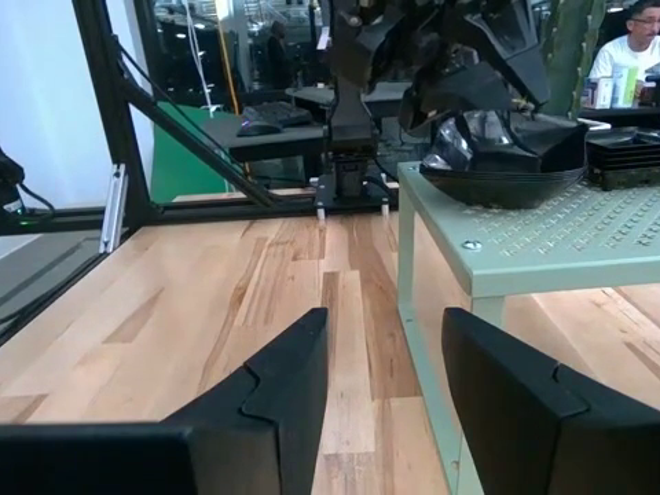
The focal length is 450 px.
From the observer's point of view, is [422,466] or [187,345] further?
[187,345]

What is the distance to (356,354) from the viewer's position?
389mm

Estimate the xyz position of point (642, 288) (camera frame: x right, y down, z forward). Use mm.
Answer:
(326, 42, 454)

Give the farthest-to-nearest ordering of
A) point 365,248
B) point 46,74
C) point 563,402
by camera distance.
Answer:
point 46,74
point 365,248
point 563,402

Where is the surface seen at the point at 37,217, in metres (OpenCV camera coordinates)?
(-0.513, -0.052, 0.799)

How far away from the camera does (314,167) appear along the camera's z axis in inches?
44.53

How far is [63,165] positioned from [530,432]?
3360mm

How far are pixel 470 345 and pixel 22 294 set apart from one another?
0.622 metres

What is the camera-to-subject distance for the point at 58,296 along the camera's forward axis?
1.786 ft

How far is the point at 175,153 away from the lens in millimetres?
1718

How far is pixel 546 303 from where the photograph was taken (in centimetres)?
44.3

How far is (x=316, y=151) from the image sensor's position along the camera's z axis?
111.7 centimetres

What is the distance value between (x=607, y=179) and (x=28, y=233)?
0.846 m

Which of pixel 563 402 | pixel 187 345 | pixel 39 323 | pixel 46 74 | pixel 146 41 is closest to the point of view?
pixel 563 402

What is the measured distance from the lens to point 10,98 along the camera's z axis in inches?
101.41

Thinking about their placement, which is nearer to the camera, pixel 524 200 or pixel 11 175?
pixel 524 200

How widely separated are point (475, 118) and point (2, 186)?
0.815 meters

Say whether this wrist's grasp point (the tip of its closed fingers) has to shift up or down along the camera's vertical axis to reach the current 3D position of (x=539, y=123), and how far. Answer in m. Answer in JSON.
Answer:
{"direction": "up", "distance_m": 0.096}

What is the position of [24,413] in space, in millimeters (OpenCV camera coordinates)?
(-238, 129, 352)

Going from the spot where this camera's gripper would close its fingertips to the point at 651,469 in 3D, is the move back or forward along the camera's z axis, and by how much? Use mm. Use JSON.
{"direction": "back", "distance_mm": 66}

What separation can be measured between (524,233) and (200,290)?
398 mm

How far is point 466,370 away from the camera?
88 mm

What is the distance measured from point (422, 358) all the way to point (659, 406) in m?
0.170

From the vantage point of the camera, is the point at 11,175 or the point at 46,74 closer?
the point at 11,175

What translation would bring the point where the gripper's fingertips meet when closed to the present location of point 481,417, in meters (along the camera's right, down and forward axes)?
(0.014, 0.012, -0.027)

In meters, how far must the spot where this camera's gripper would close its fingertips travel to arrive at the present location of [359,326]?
0.328

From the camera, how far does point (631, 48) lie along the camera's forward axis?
8.225 feet
